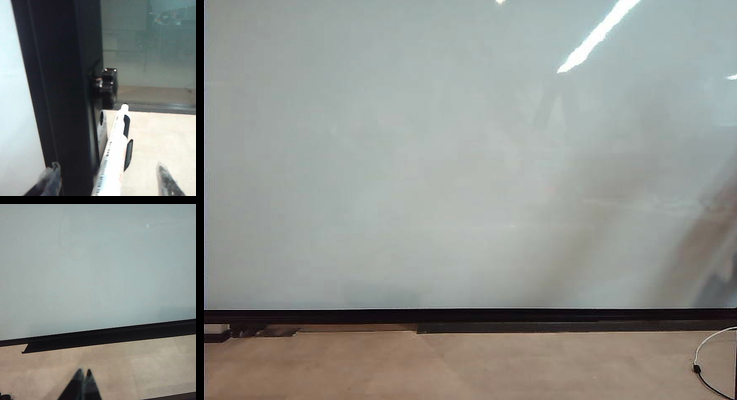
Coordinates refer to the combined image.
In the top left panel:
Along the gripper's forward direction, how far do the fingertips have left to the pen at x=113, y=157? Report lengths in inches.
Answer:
0.7 in
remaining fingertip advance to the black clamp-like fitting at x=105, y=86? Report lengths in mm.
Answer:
21 mm
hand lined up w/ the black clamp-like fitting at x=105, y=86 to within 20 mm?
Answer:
no
